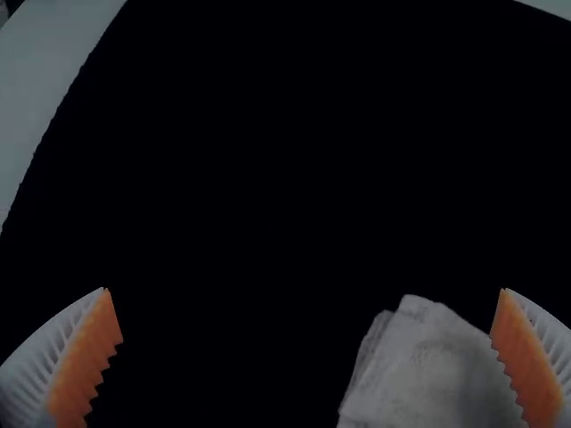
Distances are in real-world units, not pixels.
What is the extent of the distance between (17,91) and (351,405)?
46.6 cm

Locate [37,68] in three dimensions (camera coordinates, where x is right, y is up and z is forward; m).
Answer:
(-0.321, 0.181, 0.459)

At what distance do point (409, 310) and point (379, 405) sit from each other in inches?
2.50

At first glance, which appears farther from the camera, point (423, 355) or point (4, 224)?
point (4, 224)

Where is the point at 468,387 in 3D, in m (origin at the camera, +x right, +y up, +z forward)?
(0.097, -0.102, 0.275)

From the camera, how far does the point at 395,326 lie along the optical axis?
285mm

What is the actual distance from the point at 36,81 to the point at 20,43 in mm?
111

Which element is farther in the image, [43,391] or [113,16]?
[113,16]

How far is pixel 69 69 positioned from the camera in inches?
18.12

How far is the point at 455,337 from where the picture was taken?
289 millimetres

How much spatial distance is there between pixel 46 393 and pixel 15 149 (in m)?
0.400

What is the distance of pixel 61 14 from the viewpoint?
525 millimetres

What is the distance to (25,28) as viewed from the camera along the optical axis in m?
0.507

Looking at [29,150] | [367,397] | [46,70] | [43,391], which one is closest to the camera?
[43,391]

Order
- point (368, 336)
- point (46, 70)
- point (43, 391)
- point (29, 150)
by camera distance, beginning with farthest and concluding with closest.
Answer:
point (46, 70) → point (29, 150) → point (368, 336) → point (43, 391)

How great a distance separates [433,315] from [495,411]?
0.079 metres

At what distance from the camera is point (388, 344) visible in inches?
10.92

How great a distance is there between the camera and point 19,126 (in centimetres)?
40.7

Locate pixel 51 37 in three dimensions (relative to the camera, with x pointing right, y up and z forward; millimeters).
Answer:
(-330, 234, 494)

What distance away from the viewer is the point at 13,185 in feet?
1.206

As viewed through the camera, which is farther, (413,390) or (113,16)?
(113,16)

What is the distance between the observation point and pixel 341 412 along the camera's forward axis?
0.871ft

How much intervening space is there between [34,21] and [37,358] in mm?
616
